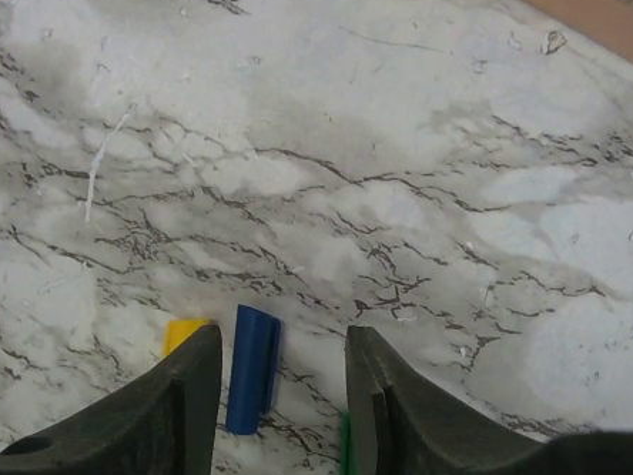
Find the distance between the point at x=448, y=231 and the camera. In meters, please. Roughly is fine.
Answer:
0.19 meters
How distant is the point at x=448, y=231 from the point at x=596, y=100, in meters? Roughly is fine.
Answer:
0.06 meters
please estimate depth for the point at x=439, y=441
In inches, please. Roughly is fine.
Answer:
3 inches
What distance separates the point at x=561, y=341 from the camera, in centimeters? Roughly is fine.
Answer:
18 centimeters
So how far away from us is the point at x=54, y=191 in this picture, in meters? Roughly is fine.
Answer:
0.19 meters
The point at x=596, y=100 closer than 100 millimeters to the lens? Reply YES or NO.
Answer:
NO
